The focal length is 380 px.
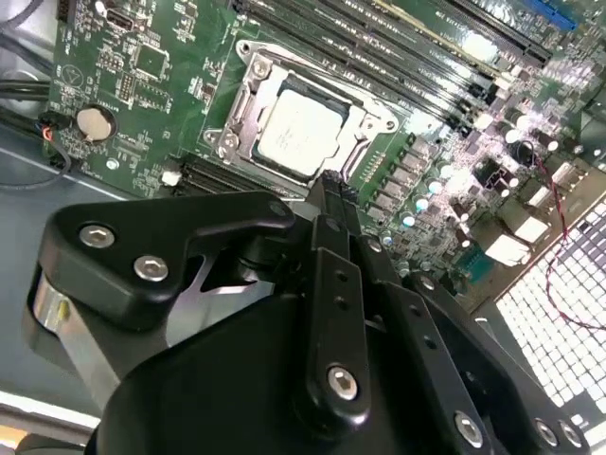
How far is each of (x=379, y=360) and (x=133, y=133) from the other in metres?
0.21

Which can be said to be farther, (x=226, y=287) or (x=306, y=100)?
(x=306, y=100)

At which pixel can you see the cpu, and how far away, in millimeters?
[300,136], 222 millimeters

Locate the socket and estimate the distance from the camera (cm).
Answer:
[248, 114], 21.7 cm

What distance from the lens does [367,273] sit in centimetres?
10.8

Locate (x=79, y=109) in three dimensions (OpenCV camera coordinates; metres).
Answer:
(-0.135, -0.071, 0.226)

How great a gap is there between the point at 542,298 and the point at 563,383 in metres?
0.05

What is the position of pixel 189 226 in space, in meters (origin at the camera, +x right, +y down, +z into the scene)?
(-0.026, 0.000, 0.087)

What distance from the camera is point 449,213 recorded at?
25.6cm

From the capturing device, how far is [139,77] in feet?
0.71

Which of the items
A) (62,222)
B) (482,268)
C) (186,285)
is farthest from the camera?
(482,268)

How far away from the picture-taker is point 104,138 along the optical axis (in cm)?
23.1

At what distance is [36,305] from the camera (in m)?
0.08

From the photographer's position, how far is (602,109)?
208mm

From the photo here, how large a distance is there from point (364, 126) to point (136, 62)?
13.5 cm

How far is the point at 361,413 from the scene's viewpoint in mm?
59

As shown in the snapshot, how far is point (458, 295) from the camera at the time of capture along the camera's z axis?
0.26 meters

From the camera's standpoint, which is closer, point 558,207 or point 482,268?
point 558,207

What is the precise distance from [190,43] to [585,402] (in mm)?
268
